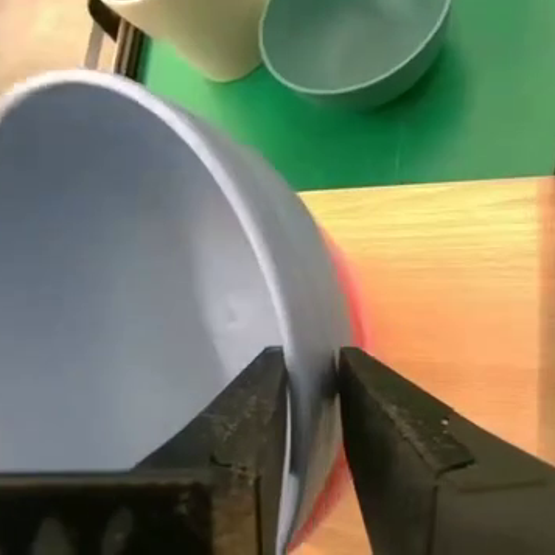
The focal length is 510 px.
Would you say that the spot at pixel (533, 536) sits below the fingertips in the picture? yes
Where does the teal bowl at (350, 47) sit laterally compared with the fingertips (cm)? 6.1 cm to the right
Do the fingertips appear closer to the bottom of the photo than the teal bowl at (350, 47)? yes
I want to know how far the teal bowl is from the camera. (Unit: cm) 43.9 cm
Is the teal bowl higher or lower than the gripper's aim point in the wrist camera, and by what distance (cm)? 9.8 cm up
